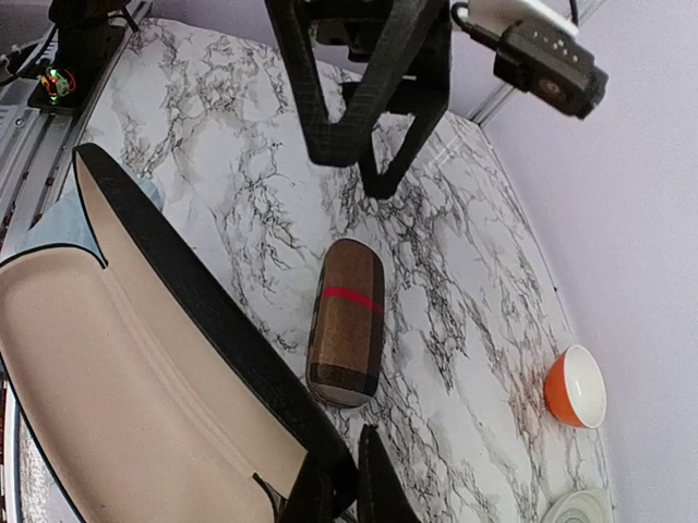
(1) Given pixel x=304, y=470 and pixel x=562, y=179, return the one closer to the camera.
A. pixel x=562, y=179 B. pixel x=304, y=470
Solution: B.
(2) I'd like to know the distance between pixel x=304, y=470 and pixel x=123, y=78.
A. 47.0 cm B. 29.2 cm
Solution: A.
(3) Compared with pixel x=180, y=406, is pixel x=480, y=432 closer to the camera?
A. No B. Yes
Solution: A.
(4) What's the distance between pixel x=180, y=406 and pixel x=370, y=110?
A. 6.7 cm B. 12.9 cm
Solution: B.
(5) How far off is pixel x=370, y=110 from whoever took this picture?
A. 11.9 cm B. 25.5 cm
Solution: A.
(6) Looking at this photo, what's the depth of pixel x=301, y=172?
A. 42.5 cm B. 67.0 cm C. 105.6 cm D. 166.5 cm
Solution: A.
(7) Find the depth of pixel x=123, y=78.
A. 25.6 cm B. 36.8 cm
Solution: B.
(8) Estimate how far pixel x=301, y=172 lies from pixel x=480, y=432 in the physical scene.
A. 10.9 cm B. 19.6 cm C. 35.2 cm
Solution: C.
